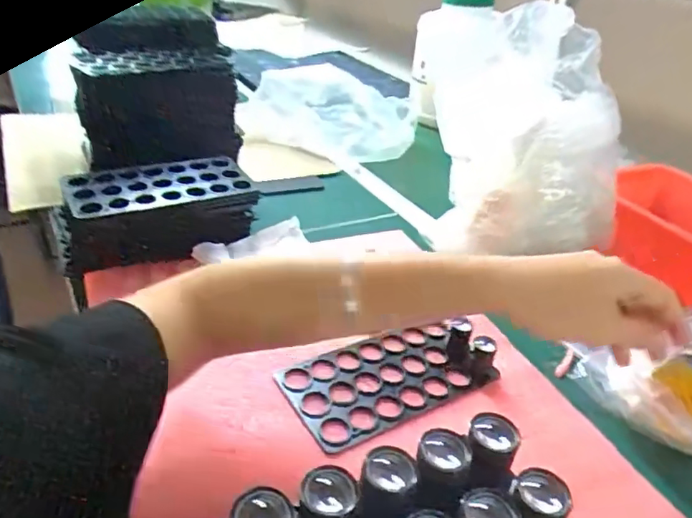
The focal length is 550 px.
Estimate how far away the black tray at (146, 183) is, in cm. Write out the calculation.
Edges: (63, 199), (243, 173)
Real size ≈ 20.3 cm
Size in pixels = √((243 - 63)² + (199 - 173)²) = 182 px
Distance = focal length × real size / size in pixels = 550 × 20.3 / 182 = 61.3 cm
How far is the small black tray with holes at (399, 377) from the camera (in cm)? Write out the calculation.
Edges: (304, 426), (495, 340)
Real size ≈ 19.1 cm
Size in pixels = √((495 - 304)² + (426 - 340)²) = 209 px
Distance = focal length × real size / size in pixels = 550 × 19.1 / 209 = 50.3 cm
